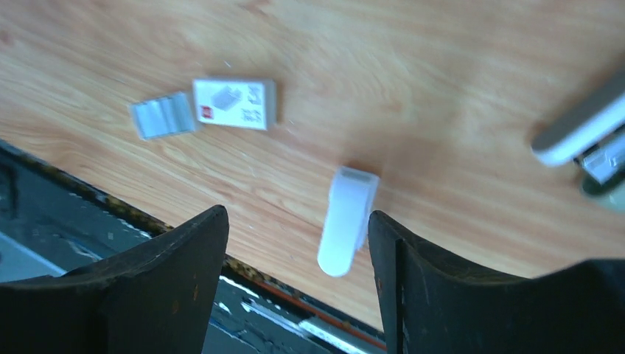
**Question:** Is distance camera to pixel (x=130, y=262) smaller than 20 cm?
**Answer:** yes

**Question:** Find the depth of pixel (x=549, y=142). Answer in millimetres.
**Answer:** 156

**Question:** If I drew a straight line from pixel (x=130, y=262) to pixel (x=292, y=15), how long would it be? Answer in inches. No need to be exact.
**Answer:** 7

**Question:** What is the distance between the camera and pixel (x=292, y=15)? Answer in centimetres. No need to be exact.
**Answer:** 20

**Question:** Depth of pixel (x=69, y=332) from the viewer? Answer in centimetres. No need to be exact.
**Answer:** 6

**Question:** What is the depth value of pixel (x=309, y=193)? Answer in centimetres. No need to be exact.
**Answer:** 24

